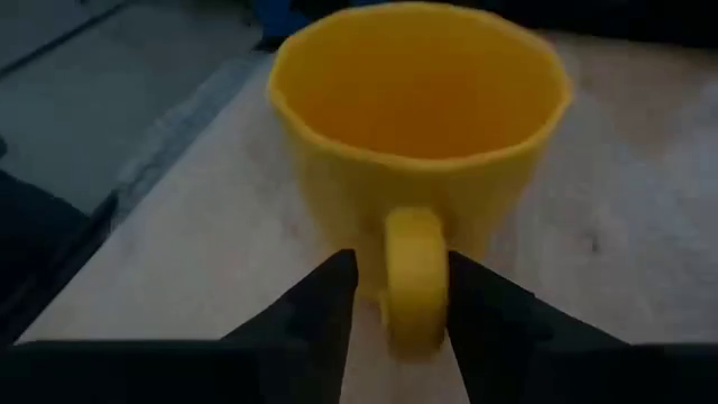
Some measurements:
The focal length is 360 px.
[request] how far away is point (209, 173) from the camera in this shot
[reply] 22.5 centimetres
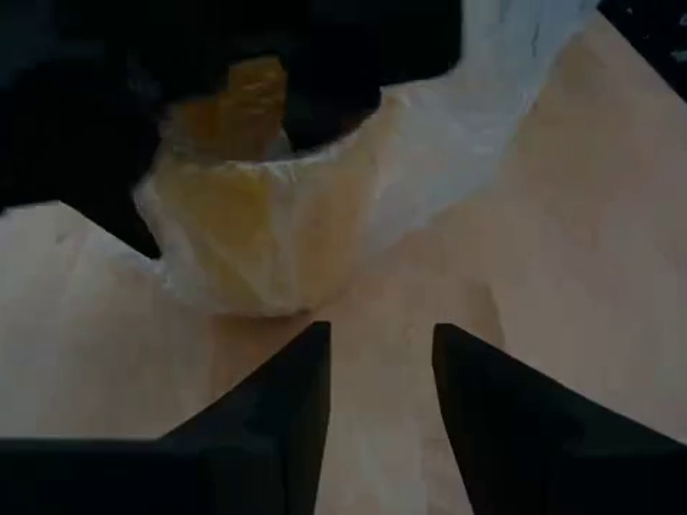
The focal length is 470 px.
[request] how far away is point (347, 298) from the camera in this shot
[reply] 22.4 centimetres
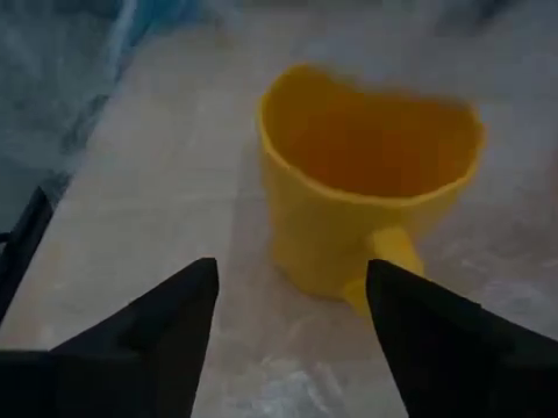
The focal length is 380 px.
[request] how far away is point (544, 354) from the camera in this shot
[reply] 5.9 centimetres
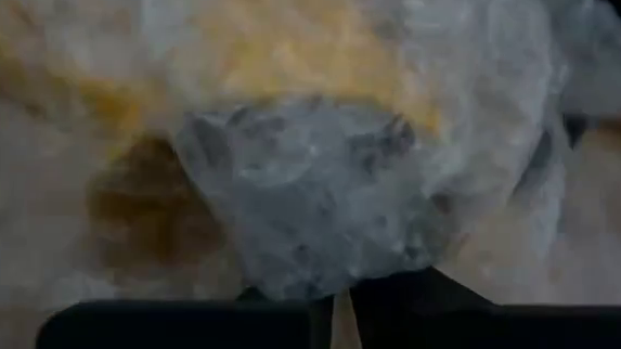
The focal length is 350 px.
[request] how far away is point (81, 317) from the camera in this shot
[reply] 3.4 centimetres
